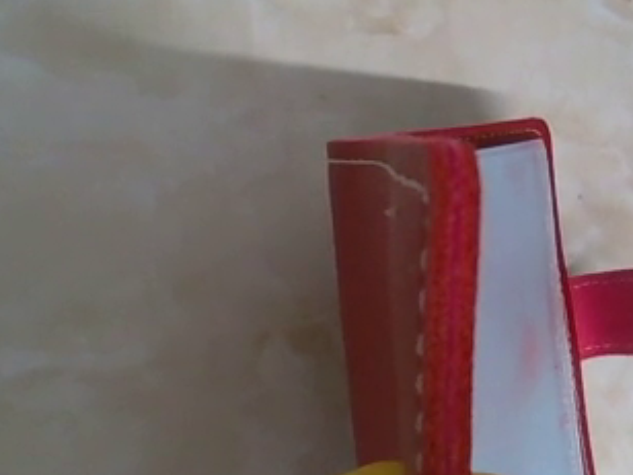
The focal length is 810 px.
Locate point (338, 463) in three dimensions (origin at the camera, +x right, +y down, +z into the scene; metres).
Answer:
(0.005, 0.047, 0.171)

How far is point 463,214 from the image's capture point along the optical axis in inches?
2.52

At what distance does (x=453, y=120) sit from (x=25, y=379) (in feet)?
0.36

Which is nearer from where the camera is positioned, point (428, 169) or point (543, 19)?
point (428, 169)

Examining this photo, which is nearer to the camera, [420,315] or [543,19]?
[420,315]

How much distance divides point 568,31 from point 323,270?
0.338 ft

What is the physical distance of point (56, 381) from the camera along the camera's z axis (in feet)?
0.50

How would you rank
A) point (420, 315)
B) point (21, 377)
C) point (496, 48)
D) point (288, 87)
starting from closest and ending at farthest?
1. point (420, 315)
2. point (21, 377)
3. point (288, 87)
4. point (496, 48)

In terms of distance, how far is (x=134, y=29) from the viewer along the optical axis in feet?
0.55

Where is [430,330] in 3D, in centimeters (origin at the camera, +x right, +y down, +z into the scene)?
(0.9, 0.7, 6.4)

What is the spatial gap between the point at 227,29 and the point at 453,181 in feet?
0.40

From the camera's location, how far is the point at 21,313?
0.494 ft

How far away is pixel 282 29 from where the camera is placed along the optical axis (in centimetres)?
18.1

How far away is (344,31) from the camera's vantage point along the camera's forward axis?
0.615 ft

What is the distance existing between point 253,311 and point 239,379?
0.045 feet

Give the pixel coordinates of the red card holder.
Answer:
(512, 313)

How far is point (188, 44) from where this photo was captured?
171 millimetres

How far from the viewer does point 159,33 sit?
0.17 meters
